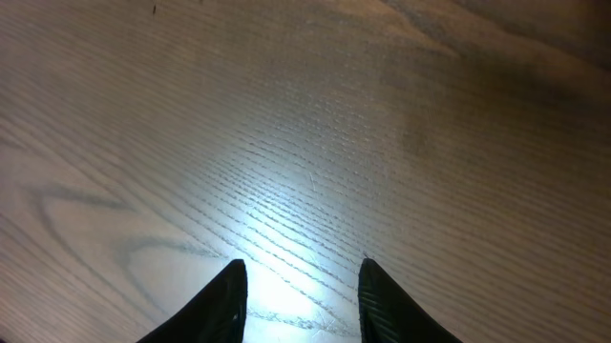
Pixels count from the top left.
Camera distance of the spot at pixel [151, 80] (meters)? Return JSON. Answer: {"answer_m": 0.226}
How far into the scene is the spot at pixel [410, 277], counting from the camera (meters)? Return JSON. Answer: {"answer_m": 0.193}
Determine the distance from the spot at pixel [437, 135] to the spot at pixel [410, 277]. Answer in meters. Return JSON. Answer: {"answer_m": 0.089}
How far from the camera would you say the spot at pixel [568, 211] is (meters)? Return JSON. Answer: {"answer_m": 0.166}
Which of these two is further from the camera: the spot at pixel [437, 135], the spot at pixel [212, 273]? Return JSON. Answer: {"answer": "spot at pixel [212, 273]"}
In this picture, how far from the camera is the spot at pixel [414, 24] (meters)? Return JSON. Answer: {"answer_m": 0.174}
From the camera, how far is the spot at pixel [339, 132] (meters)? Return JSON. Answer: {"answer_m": 0.194}
